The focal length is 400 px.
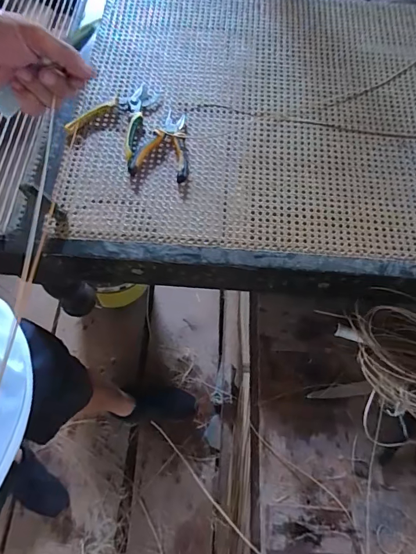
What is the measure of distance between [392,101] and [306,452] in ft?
2.257

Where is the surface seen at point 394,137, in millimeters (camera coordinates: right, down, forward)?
(357, -268, 759)

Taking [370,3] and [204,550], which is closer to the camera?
[370,3]

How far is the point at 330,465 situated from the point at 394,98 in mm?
704

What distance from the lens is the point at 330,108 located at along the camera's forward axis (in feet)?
2.575

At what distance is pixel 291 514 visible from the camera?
56.5 centimetres

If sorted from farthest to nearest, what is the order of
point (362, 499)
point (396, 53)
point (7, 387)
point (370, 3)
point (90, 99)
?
point (396, 53)
point (370, 3)
point (90, 99)
point (362, 499)
point (7, 387)

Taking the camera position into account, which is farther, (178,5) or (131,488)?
(131,488)

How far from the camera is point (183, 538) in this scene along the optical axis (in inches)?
43.15

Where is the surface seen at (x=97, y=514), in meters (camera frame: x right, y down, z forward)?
(-0.309, 0.665, 1.110)

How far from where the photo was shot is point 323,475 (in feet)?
2.022

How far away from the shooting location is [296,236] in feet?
2.169

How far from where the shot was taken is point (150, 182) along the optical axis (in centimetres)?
69.8

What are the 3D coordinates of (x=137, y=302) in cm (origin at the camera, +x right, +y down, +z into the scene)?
(-24.4, 8.9, 136.6)

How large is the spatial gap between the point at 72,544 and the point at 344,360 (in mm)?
916

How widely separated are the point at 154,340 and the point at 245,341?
304 mm

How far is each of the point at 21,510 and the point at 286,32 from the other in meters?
1.380

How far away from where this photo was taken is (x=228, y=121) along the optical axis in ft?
2.498

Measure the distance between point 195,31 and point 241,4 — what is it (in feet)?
0.433

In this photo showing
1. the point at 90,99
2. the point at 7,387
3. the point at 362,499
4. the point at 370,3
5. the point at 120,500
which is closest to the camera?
the point at 7,387

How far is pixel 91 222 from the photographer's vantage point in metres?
0.659

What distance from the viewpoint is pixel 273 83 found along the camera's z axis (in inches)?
31.77

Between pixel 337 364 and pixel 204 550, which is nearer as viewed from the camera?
pixel 337 364
